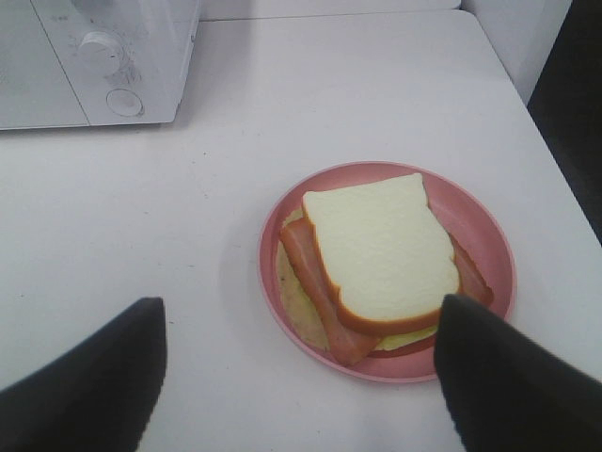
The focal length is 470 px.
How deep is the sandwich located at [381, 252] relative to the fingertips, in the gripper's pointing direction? 22.2 centimetres
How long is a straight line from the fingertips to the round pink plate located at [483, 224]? 32.7 centimetres
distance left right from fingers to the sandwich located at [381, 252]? right by 6.6 centimetres
